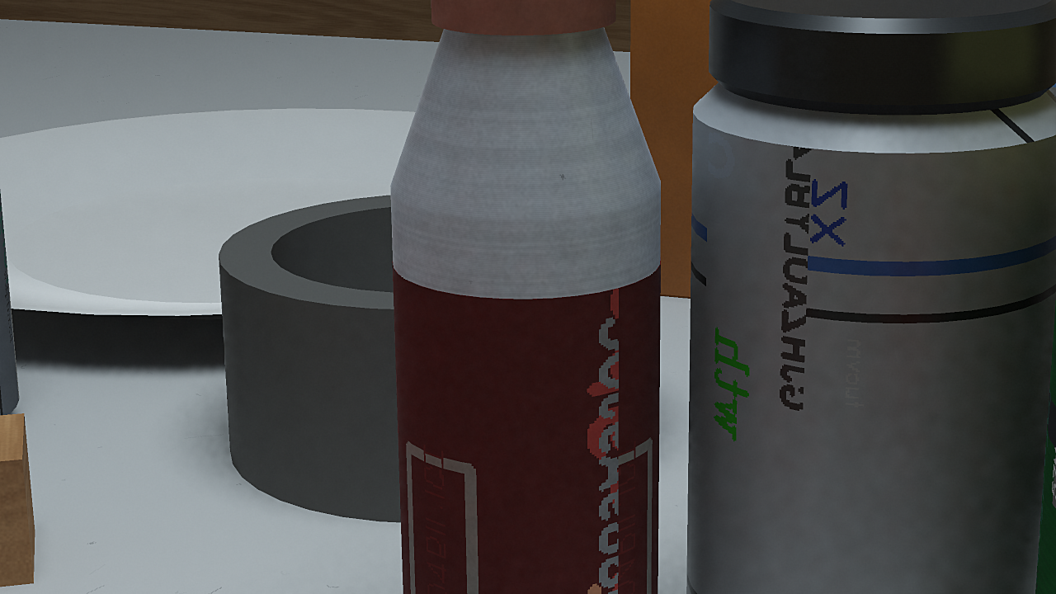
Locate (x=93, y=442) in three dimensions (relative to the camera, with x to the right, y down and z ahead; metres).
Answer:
(-0.104, 0.035, 0.474)

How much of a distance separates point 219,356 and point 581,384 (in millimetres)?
233

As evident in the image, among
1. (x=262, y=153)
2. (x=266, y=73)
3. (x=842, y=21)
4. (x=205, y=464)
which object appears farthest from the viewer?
(x=266, y=73)

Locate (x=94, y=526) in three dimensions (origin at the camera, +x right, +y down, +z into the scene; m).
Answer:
(-0.093, 0.049, 0.427)

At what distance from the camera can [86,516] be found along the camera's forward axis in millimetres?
432

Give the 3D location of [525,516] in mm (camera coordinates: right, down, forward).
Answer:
(0, 36, 325)

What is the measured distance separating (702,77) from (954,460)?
0.254 m

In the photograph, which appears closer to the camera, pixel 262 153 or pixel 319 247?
pixel 319 247

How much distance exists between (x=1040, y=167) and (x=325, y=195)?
400 mm

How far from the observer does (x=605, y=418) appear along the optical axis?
324 millimetres

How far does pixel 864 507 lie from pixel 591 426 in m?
0.046

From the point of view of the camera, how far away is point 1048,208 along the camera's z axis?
31.9 cm

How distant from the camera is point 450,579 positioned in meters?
0.333

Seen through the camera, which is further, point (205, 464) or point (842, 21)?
point (205, 464)

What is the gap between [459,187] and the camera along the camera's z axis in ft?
1.027

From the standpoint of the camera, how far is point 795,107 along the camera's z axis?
0.314m

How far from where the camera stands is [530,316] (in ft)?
1.032

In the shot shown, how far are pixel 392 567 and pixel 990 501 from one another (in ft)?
0.432

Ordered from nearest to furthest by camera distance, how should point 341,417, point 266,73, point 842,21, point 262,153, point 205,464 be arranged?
point 842,21
point 341,417
point 205,464
point 262,153
point 266,73

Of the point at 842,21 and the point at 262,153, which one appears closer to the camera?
the point at 842,21

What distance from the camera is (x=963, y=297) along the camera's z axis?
314 millimetres

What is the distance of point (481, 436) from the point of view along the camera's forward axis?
322mm

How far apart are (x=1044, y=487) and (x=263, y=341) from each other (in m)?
0.184
